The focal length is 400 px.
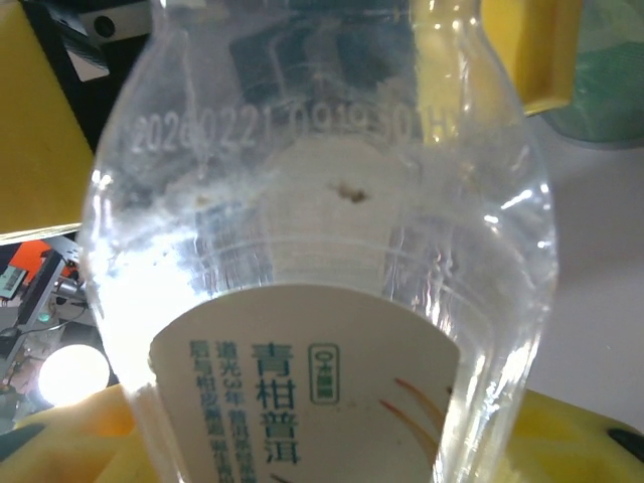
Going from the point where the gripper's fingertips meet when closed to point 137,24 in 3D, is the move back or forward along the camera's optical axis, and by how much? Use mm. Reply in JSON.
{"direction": "forward", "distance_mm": 29}

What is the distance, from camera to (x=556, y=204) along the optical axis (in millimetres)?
433

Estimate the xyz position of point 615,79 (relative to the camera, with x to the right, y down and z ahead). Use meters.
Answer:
(0.243, -0.133, 0.322)

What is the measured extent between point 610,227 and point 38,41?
45.2 centimetres

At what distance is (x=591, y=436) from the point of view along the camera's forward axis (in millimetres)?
61

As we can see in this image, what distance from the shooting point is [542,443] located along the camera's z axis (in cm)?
6.1

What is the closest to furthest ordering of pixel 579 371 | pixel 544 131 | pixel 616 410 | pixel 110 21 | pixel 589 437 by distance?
pixel 589 437
pixel 110 21
pixel 616 410
pixel 579 371
pixel 544 131

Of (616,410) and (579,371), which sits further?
(579,371)

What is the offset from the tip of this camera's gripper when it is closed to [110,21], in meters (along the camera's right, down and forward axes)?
(-0.067, -0.102, 0.028)

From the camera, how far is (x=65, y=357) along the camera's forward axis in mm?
824

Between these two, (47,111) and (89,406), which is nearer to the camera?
(89,406)

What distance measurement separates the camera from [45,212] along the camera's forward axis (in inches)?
3.30

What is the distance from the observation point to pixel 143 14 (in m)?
0.122

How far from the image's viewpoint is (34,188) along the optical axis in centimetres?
8.2

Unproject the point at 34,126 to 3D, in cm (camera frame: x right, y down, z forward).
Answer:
(-6.2, -2.5, 8.5)

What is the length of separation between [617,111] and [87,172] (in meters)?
0.426

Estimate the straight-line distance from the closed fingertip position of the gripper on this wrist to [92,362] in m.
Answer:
0.916

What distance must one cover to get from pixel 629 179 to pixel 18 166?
18.91 inches

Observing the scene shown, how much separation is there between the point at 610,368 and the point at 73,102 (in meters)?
0.410

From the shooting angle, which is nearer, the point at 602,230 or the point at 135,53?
the point at 135,53

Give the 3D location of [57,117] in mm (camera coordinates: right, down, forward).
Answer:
(-63, -30, 95)

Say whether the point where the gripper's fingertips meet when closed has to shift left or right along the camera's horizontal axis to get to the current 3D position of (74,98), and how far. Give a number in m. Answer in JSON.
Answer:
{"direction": "left", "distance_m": 0.066}

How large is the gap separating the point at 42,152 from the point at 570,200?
47.3 centimetres

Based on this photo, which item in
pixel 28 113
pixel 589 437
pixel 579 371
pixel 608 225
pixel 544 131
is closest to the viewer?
pixel 589 437

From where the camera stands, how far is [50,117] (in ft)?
0.300

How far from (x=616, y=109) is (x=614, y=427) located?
1.277ft

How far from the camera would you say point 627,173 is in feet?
1.278
